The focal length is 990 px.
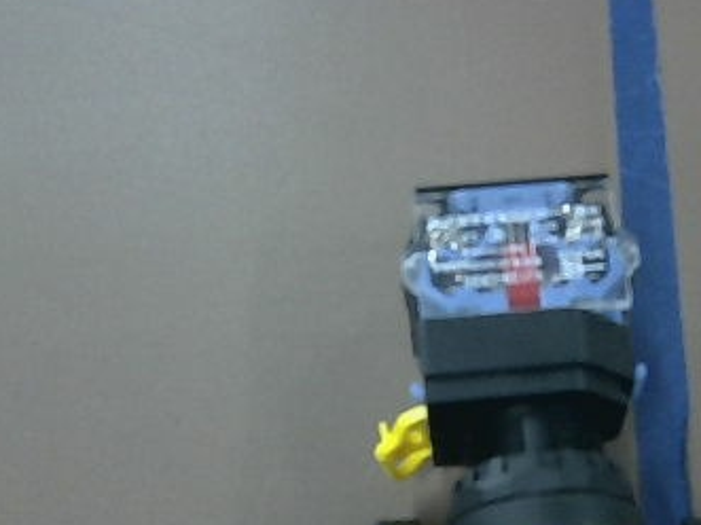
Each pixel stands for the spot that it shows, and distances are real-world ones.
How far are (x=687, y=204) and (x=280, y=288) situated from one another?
0.262 ft

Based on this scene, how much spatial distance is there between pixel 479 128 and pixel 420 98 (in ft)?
0.047

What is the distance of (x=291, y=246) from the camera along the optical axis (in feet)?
0.635

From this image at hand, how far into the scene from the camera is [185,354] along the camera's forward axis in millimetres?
185

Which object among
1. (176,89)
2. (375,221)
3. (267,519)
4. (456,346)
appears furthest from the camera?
(176,89)

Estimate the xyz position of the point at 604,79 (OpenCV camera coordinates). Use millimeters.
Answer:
(53, -38, 204)

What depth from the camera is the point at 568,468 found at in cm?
13.5

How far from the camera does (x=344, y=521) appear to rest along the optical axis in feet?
0.546

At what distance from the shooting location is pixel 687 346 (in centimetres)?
17.4

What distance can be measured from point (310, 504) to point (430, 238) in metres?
0.050

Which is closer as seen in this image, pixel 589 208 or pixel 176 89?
pixel 589 208

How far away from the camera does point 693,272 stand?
0.181 m

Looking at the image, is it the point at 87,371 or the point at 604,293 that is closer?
the point at 604,293

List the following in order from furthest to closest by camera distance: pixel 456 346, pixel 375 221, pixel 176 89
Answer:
1. pixel 176 89
2. pixel 375 221
3. pixel 456 346

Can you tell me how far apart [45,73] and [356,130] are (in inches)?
2.65

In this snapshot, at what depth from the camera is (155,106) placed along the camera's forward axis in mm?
213

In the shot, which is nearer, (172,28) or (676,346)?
(676,346)

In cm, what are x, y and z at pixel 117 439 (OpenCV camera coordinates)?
(-4.1, 3.1, 17.9)

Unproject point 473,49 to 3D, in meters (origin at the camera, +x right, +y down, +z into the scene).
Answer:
(0.026, -0.045, 0.211)

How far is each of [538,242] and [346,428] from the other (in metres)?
0.049

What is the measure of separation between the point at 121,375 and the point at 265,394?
0.027m

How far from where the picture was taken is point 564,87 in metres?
0.204

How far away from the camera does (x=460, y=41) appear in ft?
0.698
